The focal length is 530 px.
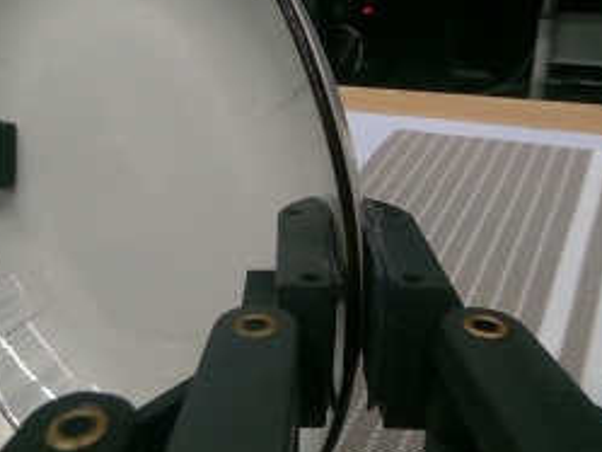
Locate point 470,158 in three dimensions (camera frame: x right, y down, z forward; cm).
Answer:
(12.6, -5.0, 39.3)

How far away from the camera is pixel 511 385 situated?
5.7 centimetres

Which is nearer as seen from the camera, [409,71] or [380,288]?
[380,288]

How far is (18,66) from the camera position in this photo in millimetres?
170

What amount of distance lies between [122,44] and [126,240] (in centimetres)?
6.0

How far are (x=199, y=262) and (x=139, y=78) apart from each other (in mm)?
55

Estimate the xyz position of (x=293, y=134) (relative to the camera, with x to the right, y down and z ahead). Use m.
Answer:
(-0.002, -0.019, 0.112)

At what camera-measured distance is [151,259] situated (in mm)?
166

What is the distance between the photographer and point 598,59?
150.7 cm

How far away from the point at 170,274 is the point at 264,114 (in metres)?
0.068

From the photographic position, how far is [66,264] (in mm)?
184

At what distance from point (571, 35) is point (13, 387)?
1705mm

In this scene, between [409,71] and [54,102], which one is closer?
[54,102]

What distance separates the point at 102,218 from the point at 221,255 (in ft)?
0.174

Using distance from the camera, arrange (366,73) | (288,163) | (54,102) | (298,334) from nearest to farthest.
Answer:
(298,334) → (288,163) → (54,102) → (366,73)

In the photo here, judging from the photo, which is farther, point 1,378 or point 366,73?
point 366,73

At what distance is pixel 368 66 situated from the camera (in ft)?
6.512

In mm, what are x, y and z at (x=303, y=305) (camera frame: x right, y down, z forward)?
(0, 11, 75)

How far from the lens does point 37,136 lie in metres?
0.178

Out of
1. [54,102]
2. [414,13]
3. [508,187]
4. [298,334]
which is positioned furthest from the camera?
[414,13]

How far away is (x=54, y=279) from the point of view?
18.6cm

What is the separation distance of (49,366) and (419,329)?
15.4 centimetres

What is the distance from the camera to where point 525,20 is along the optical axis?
1.554 metres
